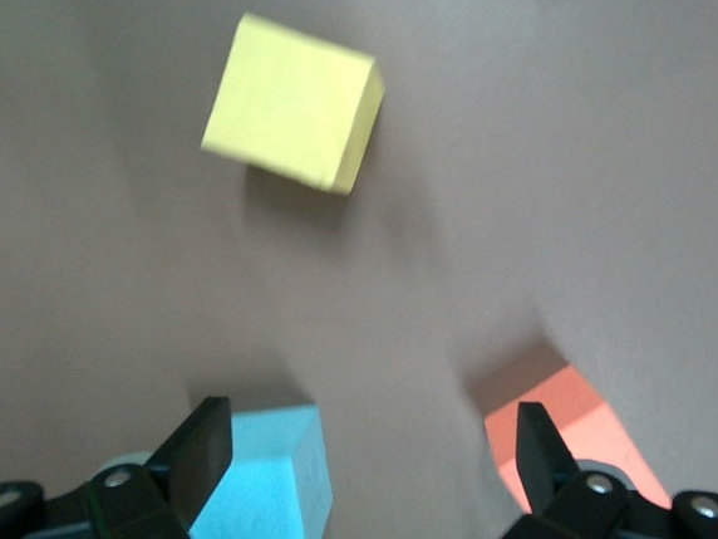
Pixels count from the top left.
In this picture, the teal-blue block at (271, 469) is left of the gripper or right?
left
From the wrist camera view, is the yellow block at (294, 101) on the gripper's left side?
Yes
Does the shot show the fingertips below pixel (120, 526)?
No
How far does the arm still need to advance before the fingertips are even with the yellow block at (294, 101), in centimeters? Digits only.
6.4
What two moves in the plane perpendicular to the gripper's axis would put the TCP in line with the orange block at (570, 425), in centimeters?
right 8.5, then down 2.5
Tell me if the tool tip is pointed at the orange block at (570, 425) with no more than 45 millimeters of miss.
No
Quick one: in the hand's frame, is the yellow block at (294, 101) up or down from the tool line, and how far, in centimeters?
up 12.0
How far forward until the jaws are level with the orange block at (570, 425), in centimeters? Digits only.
5.4
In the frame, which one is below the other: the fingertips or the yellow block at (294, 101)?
The fingertips
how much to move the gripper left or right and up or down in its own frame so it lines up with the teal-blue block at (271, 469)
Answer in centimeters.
left 5.1, then down 4.6
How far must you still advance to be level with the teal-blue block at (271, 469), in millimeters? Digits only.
52
